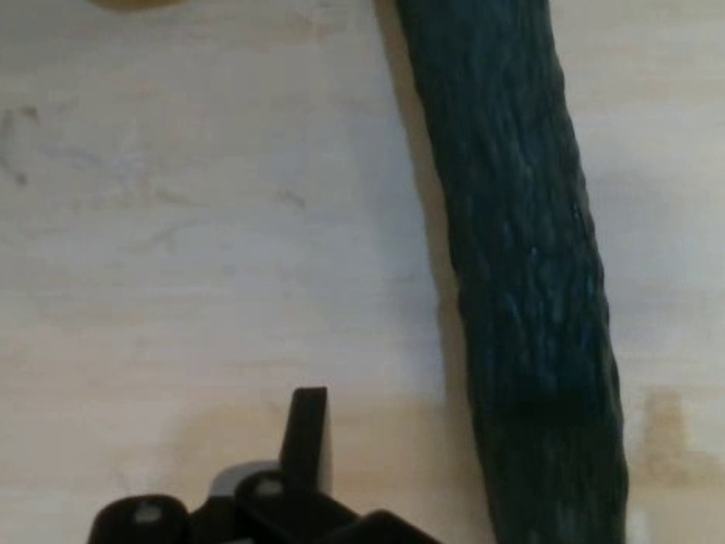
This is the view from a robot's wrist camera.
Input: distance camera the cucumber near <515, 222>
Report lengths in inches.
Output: 8.1 in
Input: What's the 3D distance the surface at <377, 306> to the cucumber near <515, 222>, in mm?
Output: 46 mm
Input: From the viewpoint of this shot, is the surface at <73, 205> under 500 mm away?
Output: yes
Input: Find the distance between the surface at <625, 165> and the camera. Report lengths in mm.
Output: 234 mm
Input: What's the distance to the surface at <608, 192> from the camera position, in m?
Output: 0.234 m
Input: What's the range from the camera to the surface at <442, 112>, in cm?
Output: 21.3 cm
